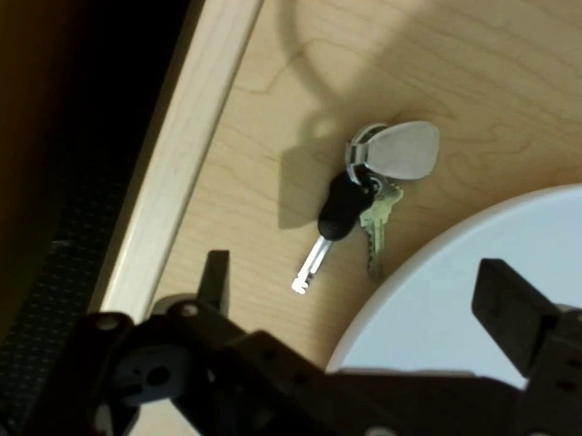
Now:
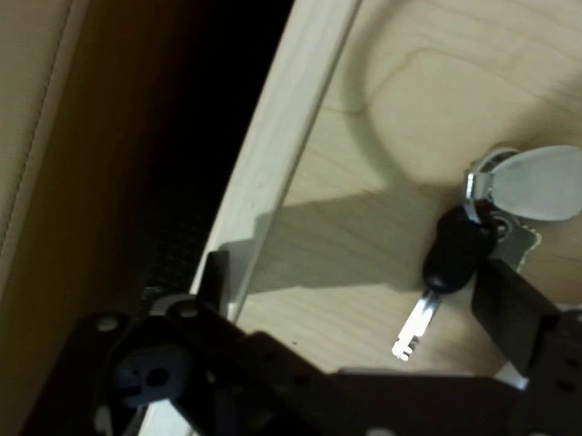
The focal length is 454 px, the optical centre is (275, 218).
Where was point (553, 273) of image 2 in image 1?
[412, 219]
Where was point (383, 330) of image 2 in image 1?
[286, 270]
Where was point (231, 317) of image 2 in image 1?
[159, 267]
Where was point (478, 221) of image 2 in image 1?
[357, 181]
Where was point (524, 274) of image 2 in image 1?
[390, 221]
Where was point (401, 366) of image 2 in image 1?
[300, 297]
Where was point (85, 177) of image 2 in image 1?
out of view
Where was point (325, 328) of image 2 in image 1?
[239, 271]
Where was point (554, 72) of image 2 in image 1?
[415, 62]
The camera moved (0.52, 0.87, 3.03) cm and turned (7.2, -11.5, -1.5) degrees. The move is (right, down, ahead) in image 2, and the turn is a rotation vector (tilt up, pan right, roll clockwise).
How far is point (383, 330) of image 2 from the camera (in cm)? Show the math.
Match in image 1: (286, 270)
Lens distortion: small
Without the rotation = (286, 270) rotated by (-7.2, 11.5, 1.5) degrees = (378, 333)
Disparity in x = 378 - 383 = -5 px, too small to triangulate
Depth: about 16.9 cm
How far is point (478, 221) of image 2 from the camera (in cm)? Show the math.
Match in image 1: (357, 181)
Lens distortion: small
Without the rotation = (357, 181) rotated by (-7.2, 11.5, 1.5) degrees = (456, 241)
Disparity in x = 456 - 478 = -22 px
Pixels from centre = 456 - 275 = 181 px
Depth = (focal length * move right - pixels from centre * move ahead) / disparity = (454 * 0.52 - 181 * 3.03) / (-22) = (236.08 - 548.43) / (-22) = -312.35 / (-22) = 14.2 cm
